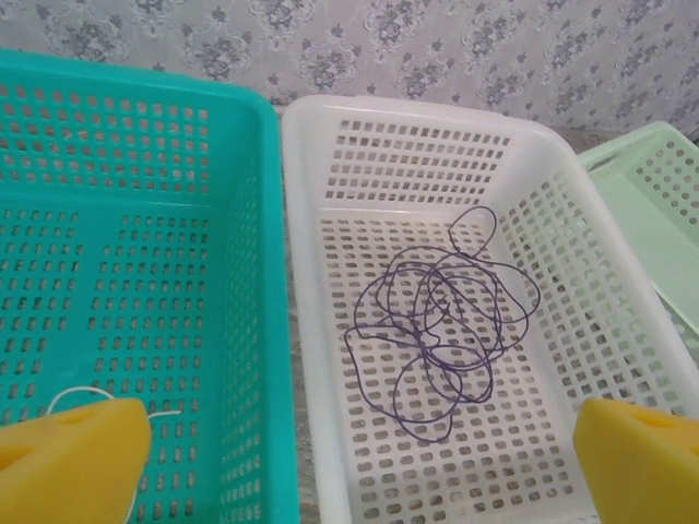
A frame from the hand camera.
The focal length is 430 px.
Q1. Along the direction of approach, how far does the teal basket seen at (x=144, y=286) lie ahead of the tips? [centimetres]
A1. About 21.1 centimetres, forward only.

Q2. Estimate how far the white basket seen at (x=382, y=171) sits to the left or right of the gripper tips. [centimetres]
A2. Around 2.1 centimetres right.

Q3. how far is the white basket seen at (x=382, y=171) in front of gripper along the direction its pointing
[centimetres]
A3. Around 32.5 centimetres to go.

Q4. Should the hand be moved left or right to match up with the teal basket seen at (x=144, y=286)?
A4. For the teal basket seen at (x=144, y=286), it's left.

